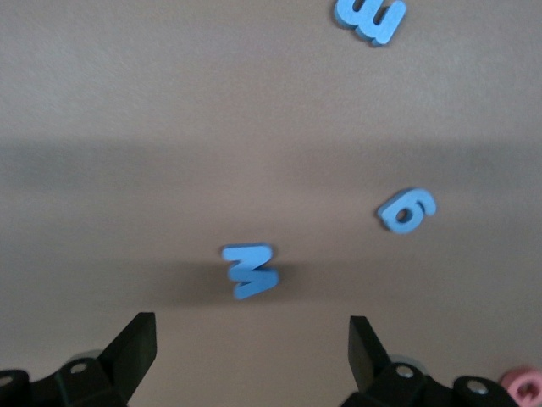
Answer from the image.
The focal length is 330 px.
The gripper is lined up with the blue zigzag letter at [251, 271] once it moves 5 mm left and 14 mm up.
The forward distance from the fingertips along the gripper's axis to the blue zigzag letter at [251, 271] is 59 mm.
